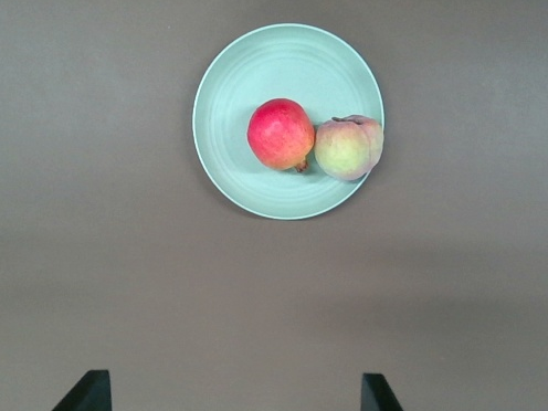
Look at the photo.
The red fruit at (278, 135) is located 13 inches from the end effector's fingertips.
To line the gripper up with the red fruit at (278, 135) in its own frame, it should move 1 inch to the right and 5 inches up.
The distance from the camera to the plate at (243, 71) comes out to 20 inches.
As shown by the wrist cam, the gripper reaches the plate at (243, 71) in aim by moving up.
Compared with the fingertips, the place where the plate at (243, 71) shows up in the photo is higher.
